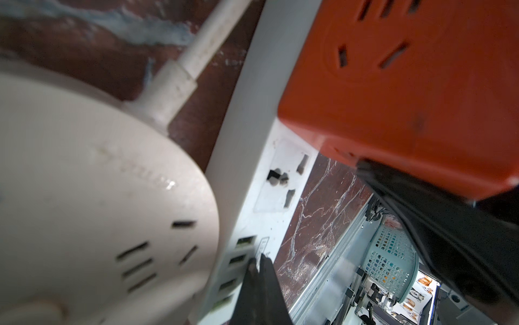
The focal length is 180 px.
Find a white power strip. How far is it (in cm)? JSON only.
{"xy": [262, 161], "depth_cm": 7.4}
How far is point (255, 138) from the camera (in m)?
0.075
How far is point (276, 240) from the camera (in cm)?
10.5
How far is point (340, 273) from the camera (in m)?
0.514
